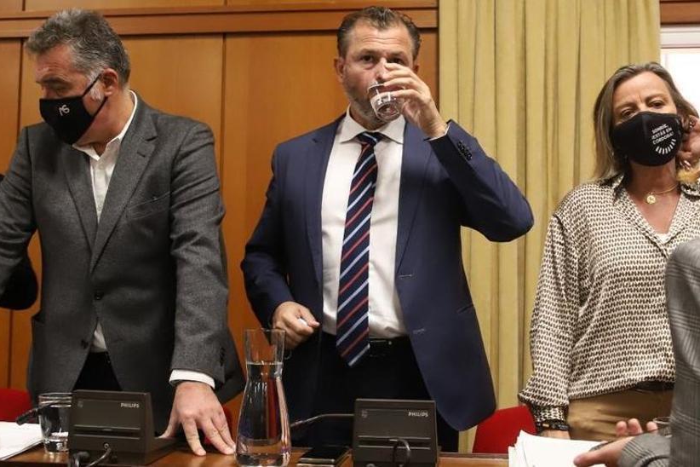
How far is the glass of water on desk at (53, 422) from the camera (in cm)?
158.0
